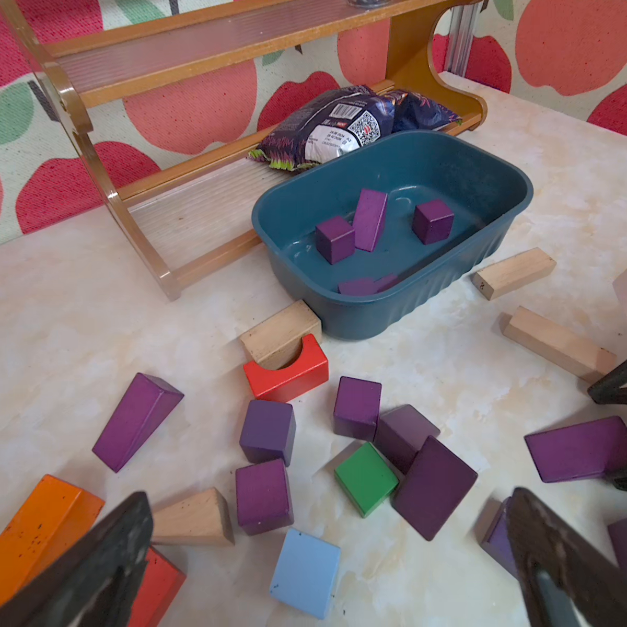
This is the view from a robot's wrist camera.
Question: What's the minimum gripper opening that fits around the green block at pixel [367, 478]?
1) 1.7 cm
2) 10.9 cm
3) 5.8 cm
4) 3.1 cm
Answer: 4) 3.1 cm

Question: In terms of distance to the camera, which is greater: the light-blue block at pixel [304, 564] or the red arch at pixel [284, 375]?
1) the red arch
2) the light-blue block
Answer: 1) the red arch

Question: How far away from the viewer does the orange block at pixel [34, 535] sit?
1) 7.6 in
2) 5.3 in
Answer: 1) 7.6 in

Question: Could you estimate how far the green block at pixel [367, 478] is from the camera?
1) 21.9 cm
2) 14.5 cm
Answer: 1) 21.9 cm

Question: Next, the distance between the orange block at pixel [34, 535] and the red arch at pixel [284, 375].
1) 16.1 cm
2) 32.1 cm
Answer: 1) 16.1 cm

